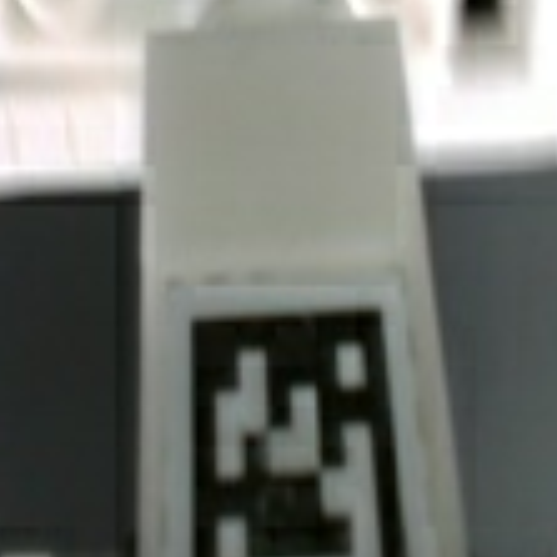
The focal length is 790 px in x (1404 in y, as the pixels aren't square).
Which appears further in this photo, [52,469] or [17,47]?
[52,469]

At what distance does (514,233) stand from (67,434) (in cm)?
20.4

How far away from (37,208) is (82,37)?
59 millimetres

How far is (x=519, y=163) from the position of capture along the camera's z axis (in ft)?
1.13

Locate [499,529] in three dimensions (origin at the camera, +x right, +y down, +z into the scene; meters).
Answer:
(0.110, 0.070, 0.407)

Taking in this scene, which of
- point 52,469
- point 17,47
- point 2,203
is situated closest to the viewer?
point 17,47

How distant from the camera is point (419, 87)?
296 mm

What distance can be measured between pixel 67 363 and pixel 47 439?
0.03 meters

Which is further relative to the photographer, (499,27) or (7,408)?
(7,408)

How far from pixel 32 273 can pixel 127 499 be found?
0.261ft

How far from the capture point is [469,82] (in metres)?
0.30

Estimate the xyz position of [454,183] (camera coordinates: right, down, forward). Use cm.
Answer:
(7.5, -2.3, 34.3)

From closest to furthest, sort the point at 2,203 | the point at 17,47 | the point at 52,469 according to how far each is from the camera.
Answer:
the point at 17,47, the point at 2,203, the point at 52,469

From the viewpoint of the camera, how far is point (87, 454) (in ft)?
1.17

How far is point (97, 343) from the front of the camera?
341 millimetres

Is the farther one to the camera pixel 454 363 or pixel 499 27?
pixel 454 363

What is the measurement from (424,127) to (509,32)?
3.7cm

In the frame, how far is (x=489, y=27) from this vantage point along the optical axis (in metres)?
0.30

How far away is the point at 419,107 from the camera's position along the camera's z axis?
29.8 centimetres

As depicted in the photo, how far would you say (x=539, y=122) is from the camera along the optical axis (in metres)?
0.31

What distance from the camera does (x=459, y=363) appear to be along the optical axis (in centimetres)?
37.2

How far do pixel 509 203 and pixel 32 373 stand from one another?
0.21m

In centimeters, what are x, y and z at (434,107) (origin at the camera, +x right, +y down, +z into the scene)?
(5.8, -3.6, 29.8)
